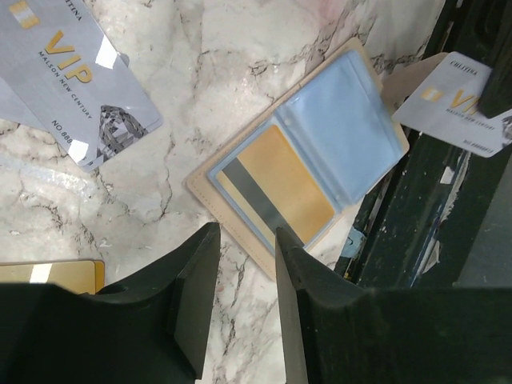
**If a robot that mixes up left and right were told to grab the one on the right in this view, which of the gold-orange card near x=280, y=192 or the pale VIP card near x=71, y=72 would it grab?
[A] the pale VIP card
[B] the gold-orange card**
[A]

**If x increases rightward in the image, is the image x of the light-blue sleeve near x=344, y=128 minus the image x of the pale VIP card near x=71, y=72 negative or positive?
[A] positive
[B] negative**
[A]

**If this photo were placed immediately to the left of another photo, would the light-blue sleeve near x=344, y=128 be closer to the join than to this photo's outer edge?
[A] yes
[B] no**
[A]

